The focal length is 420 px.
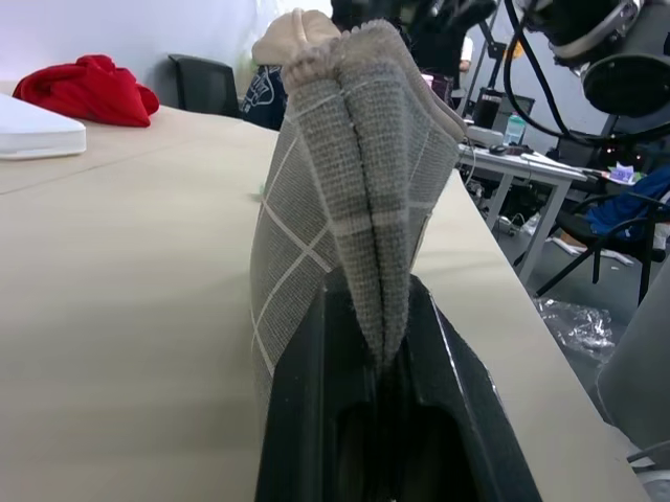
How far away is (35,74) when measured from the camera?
51.8 cm

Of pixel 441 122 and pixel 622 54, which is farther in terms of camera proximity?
pixel 622 54

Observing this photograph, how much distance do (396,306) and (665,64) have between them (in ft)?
1.143

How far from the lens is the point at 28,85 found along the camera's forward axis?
20.72 inches

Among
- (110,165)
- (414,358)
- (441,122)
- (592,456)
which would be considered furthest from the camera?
(110,165)

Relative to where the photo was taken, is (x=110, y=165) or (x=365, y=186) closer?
(x=365, y=186)

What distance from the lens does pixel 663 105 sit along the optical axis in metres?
0.301

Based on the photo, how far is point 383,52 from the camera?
6.9 cm

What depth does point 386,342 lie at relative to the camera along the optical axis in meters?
0.064

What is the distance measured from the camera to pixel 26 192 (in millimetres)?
325

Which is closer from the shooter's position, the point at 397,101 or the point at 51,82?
the point at 397,101

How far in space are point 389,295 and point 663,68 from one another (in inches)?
13.70

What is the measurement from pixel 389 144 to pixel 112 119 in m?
0.639

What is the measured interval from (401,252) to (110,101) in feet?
2.073

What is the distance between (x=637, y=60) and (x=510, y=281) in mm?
191

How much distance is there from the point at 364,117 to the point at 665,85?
1.129 ft

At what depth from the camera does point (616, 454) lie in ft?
0.651

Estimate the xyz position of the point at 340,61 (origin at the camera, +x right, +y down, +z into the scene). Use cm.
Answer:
(0.1, -3.1, 6.7)

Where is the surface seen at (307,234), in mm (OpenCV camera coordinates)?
(-7, -5, 111)

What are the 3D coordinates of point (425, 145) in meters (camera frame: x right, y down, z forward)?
(0.023, -0.027, 0.106)

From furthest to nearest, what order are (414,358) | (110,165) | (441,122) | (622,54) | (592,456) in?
(110,165) > (622,54) > (592,456) > (441,122) > (414,358)

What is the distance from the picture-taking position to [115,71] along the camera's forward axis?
1.860 ft

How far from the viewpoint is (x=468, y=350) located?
64mm
